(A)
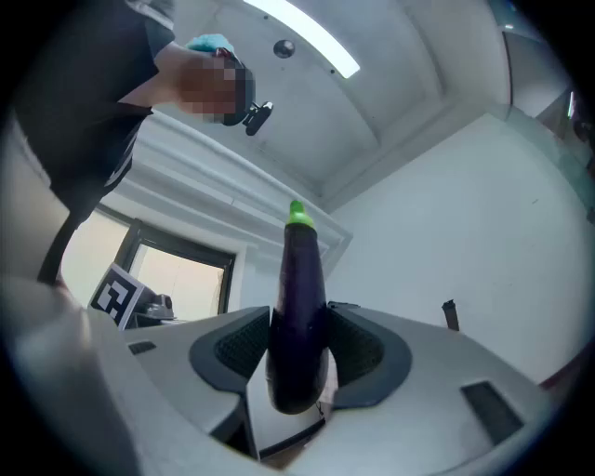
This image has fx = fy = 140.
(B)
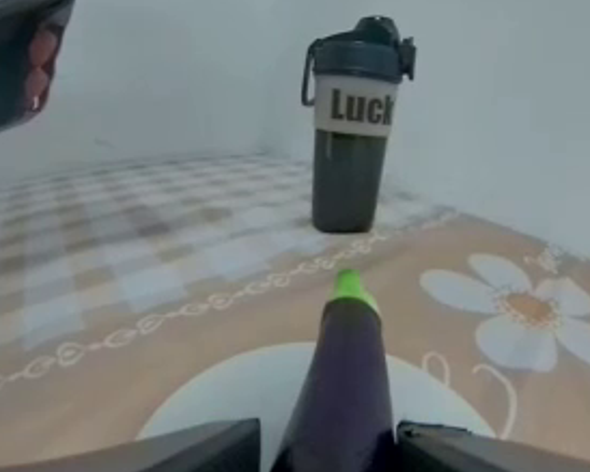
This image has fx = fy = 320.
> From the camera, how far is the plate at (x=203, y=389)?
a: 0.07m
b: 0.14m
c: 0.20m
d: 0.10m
b
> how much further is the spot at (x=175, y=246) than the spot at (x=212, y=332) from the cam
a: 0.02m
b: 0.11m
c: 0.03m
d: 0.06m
b
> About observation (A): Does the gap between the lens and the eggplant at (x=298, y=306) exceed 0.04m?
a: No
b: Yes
b
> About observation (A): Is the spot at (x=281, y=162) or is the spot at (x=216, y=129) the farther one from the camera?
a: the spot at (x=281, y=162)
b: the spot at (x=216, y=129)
a
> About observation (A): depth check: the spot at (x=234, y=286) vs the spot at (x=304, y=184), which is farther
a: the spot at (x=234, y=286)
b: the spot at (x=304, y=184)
b
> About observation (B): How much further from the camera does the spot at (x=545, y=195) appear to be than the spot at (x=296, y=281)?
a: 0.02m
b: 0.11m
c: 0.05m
b
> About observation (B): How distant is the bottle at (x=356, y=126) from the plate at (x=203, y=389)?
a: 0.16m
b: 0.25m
b
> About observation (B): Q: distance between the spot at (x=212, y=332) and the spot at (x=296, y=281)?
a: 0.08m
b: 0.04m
a
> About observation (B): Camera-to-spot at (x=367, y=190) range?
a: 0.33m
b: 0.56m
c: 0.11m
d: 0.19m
a
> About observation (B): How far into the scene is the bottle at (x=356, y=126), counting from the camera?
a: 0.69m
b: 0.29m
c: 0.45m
b
